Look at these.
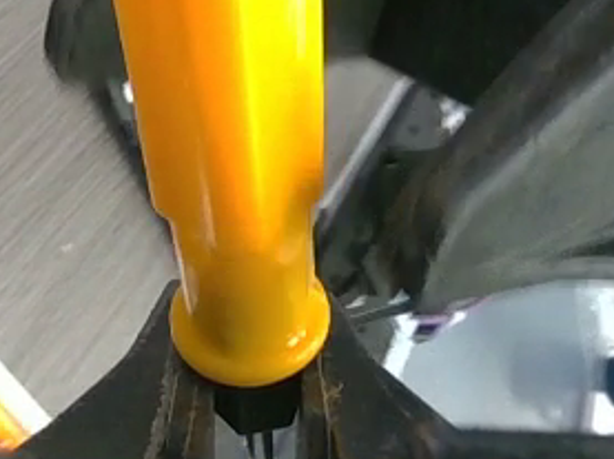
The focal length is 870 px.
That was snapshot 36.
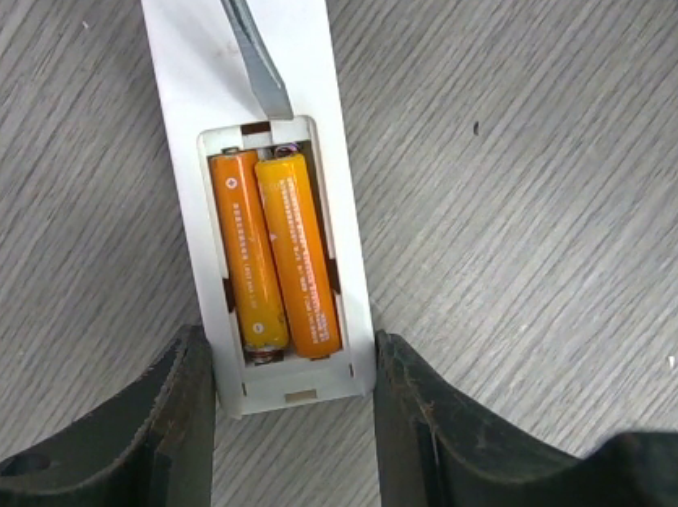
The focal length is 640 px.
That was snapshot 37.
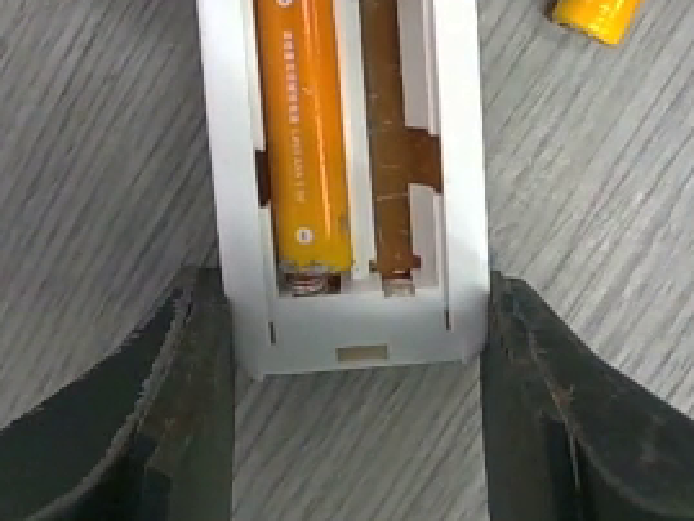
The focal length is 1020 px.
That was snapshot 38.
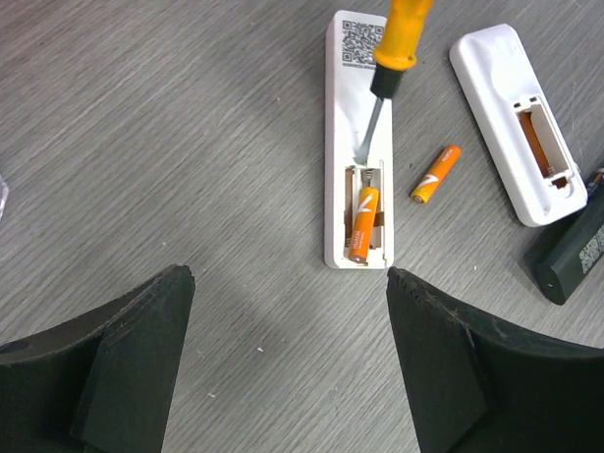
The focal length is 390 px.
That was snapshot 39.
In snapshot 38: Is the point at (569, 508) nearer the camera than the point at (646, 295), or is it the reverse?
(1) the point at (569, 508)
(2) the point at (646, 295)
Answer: (1) the point at (569, 508)
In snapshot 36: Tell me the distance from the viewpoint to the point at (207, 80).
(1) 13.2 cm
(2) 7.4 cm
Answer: (2) 7.4 cm
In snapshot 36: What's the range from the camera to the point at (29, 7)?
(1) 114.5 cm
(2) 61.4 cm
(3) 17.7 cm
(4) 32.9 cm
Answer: (4) 32.9 cm
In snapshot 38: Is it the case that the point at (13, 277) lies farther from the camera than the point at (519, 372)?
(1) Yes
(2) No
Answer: (1) Yes
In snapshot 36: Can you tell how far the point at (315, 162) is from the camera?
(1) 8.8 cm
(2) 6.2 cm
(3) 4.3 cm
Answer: (1) 8.8 cm
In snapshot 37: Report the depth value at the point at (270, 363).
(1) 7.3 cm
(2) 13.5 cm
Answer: (2) 13.5 cm
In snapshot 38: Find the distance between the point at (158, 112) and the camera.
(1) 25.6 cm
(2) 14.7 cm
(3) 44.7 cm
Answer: (2) 14.7 cm
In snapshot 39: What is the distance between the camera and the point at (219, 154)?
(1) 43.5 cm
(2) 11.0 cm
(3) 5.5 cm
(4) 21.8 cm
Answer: (4) 21.8 cm
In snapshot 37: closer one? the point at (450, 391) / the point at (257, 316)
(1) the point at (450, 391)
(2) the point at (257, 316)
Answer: (1) the point at (450, 391)
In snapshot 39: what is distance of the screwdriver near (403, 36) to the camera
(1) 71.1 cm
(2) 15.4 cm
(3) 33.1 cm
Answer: (2) 15.4 cm
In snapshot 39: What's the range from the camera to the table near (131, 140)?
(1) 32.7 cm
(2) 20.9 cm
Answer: (2) 20.9 cm
